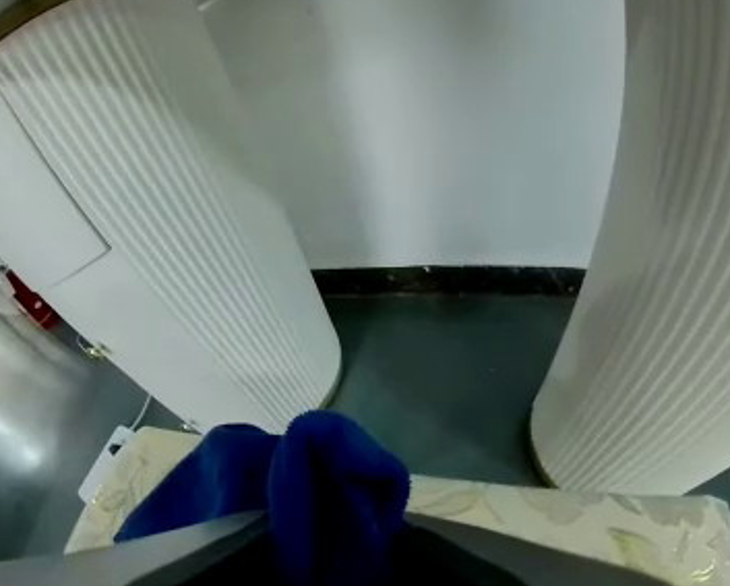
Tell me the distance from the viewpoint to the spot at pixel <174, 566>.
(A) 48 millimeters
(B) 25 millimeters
(A)
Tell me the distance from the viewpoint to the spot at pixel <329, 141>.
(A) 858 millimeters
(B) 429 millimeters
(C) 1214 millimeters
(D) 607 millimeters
(D)
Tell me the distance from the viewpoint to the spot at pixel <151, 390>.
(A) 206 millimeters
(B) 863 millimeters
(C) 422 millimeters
(C)
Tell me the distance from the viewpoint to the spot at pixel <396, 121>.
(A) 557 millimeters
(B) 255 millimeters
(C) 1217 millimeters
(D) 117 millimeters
(A)
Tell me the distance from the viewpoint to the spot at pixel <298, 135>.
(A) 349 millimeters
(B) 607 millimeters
(B)
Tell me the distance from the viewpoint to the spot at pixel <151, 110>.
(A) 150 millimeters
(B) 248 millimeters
(B)
